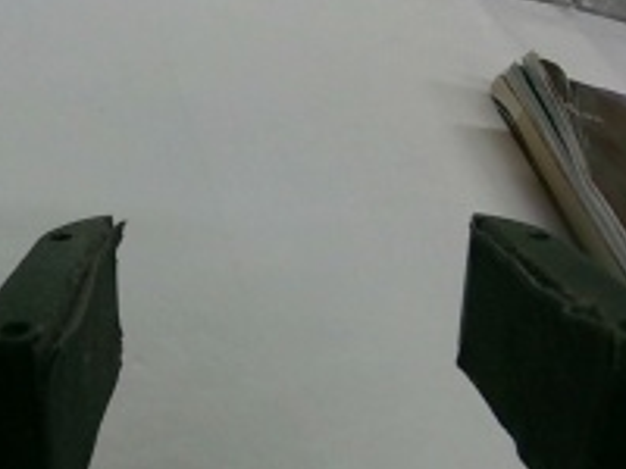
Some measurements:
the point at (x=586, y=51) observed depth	16.2in.
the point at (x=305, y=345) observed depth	7.3in.
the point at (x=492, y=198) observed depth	10.7in.
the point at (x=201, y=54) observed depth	9.5in.
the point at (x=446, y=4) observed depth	14.4in.
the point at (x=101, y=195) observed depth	7.2in.
